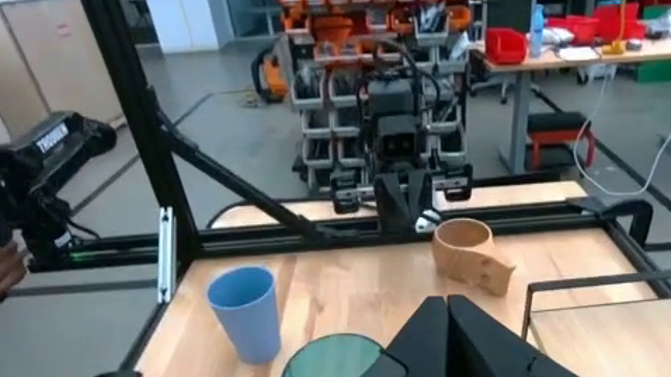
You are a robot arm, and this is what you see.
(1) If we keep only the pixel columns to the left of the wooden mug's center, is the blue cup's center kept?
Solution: yes
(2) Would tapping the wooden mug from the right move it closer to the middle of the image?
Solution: yes
